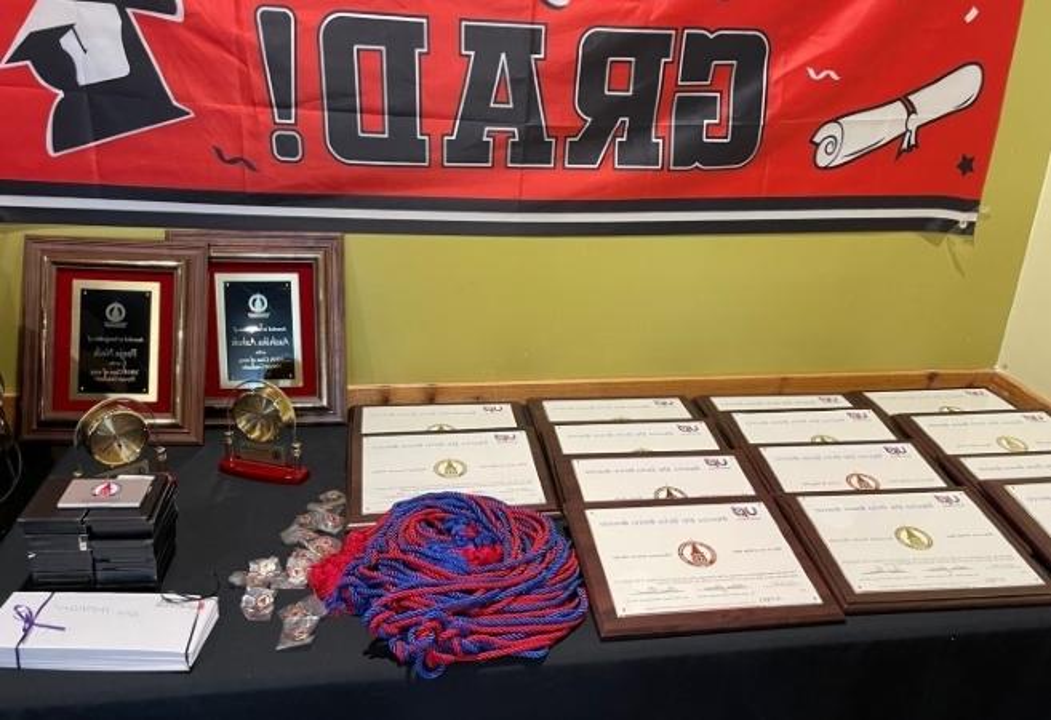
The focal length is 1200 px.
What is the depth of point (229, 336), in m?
1.628
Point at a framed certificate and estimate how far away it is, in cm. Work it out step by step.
Pixel: (695, 570)
Edge pixels: (579, 557), (829, 592)
Size in the image = sqrt((829 - 579)^2 + (592 - 557)^2) = 252 px
Real size: about 28.8 cm
Depth = focal length * real size / size in the image = 1200 * 28.8 / 252 = 137.1 cm
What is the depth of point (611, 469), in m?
1.534
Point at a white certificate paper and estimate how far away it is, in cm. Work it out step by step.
Pixel: (917, 541)
Edge pixels: (808, 516), (1039, 576)
Size in the image = sqrt((1039 - 808)^2 + (576 - 516)^2) = 239 px
Real size: about 28.3 cm
Depth = focal length * real size / size in the image = 1200 * 28.3 / 239 = 142.1 cm
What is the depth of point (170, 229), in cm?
158.3
